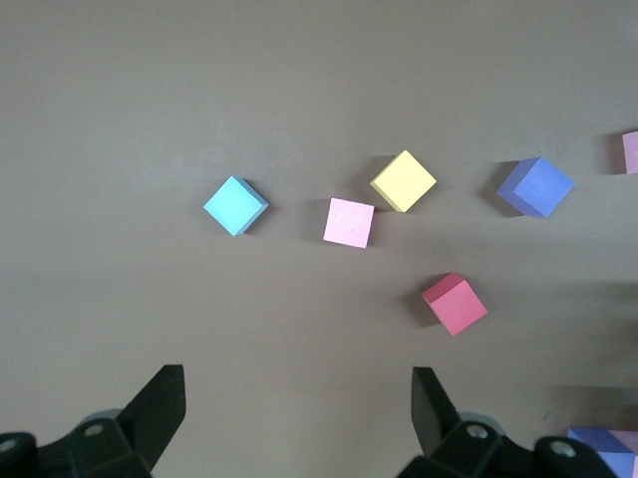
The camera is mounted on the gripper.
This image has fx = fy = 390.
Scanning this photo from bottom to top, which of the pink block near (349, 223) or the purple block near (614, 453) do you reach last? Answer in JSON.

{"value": "the pink block"}

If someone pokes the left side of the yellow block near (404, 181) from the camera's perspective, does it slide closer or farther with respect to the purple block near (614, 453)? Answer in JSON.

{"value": "closer"}

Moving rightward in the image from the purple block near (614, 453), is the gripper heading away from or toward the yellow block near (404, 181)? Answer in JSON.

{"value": "away from"}

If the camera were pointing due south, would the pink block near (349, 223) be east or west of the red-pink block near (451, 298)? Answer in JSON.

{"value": "east"}

